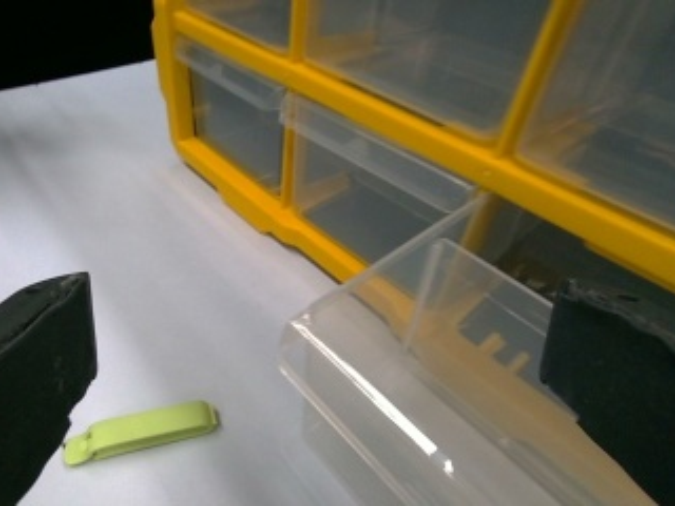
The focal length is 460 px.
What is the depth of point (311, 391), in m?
0.13
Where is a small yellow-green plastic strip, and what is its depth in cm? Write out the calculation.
Pixel: (131, 433)
Endpoints: (134, 413), (143, 448)
Size in pixels = √((143 - 134)² + (448 - 413)²) = 36 px
Real size ≈ 1.6 cm
Depth = focal length × real size / size in pixels = 460 × 1.6 / 36 = 20.4 cm
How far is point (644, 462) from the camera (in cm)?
7.0
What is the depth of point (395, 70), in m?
0.20
